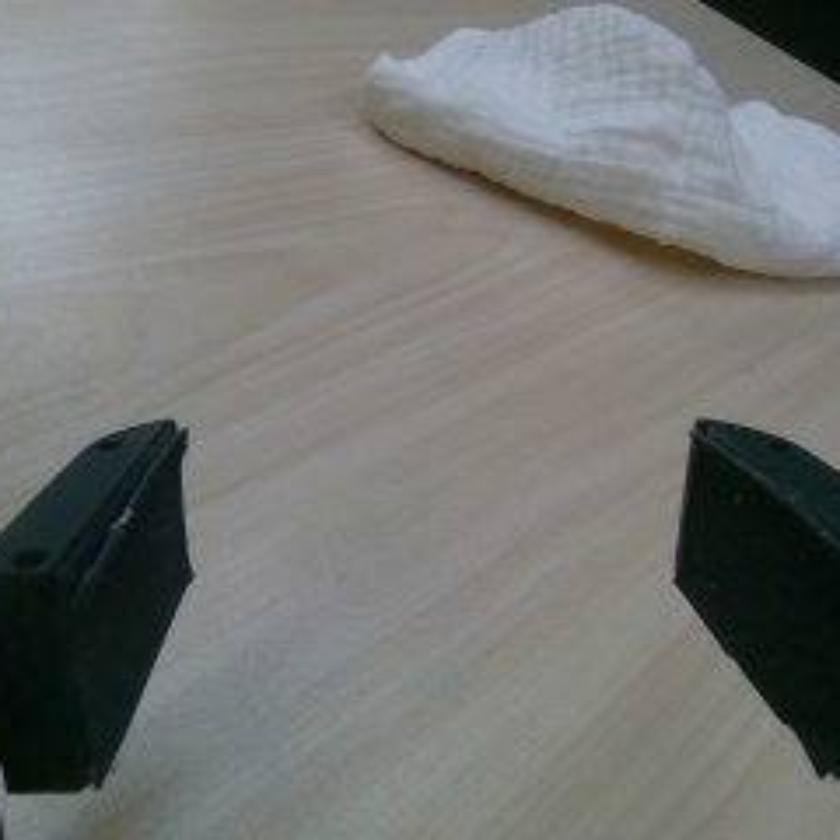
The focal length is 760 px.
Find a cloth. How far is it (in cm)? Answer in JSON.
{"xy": [649, 141], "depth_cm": 27.1}
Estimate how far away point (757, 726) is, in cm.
16.3
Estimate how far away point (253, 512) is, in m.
0.165
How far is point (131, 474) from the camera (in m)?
0.085
